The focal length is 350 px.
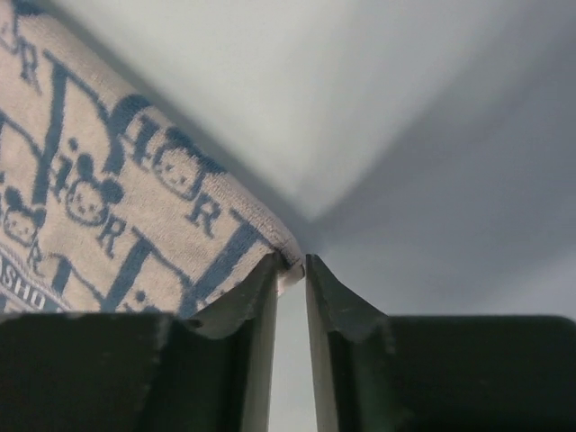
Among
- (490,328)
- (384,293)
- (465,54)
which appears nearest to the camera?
(490,328)

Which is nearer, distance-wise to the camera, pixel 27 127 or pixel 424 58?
pixel 424 58

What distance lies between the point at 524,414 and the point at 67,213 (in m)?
0.209

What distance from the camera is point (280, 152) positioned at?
6.18 inches

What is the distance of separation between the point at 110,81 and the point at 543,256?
0.210 metres

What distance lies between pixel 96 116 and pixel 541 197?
0.686 ft

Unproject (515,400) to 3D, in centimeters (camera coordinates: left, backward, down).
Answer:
(-2.1, -3.4, 1.8)

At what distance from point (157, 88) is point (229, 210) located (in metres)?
0.065

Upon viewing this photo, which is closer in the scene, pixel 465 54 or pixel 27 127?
pixel 465 54

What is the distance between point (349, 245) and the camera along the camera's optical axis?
16.0cm

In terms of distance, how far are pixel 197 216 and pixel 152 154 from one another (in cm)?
4.0

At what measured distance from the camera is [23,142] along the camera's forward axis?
0.187 metres

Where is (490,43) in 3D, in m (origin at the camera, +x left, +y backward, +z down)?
(-0.069, -0.122, -0.058)

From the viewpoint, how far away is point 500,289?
0.146 meters

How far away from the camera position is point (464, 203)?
0.140 m

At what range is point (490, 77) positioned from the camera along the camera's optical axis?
12.5cm

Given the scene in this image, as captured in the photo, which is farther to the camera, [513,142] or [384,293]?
[384,293]

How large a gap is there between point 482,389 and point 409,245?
4.83 inches

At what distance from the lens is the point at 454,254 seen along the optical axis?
148 mm

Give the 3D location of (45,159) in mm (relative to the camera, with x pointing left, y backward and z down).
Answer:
(130, -191, -29)

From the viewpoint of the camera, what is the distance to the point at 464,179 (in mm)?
137

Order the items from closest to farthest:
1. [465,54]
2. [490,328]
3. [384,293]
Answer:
[490,328] → [465,54] → [384,293]

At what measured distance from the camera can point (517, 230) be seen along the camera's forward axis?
0.138m
